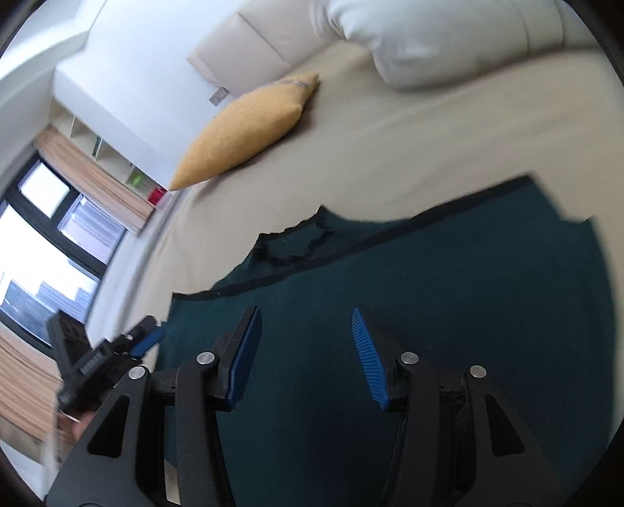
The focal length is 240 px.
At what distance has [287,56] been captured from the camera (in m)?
1.232

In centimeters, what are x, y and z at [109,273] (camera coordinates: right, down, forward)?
(-216.6, 22.1, 197.4)

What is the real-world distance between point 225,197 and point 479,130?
1.637 ft

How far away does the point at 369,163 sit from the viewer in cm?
26.3

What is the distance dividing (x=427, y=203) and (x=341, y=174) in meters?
0.129

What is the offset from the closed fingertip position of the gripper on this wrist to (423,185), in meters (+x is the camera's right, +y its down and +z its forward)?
(0.107, -0.100, 0.067)

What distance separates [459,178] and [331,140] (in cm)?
23.7

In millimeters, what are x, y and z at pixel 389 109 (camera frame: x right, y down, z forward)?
(129, -221, 304)

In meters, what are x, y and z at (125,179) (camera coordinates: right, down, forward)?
(-2.103, -0.858, 2.114)

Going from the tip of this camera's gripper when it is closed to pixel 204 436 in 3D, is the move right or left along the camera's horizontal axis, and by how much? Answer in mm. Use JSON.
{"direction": "left", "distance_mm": 25}

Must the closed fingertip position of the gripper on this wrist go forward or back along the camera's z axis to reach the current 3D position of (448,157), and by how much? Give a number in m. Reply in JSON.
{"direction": "forward", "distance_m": 0.062}

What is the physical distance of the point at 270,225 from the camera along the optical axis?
322mm

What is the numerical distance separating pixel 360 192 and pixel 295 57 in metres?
1.613

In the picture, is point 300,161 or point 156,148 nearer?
point 300,161

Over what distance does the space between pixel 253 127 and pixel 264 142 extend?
4.2cm

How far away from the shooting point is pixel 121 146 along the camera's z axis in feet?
5.610

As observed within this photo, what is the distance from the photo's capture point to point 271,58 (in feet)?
4.144

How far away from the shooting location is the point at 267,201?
368mm

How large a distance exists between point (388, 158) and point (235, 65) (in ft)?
6.043

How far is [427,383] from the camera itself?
57 mm

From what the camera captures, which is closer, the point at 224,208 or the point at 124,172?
the point at 224,208

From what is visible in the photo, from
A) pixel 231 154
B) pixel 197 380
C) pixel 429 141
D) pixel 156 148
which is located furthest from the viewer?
pixel 156 148

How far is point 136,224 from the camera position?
2.264 metres

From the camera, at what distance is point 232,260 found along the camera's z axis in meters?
0.338

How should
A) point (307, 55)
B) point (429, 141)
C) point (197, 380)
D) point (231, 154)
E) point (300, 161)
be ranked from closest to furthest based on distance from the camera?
point (197, 380), point (429, 141), point (300, 161), point (231, 154), point (307, 55)

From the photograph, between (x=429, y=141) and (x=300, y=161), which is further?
(x=300, y=161)

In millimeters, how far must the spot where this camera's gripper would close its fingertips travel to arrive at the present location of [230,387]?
73
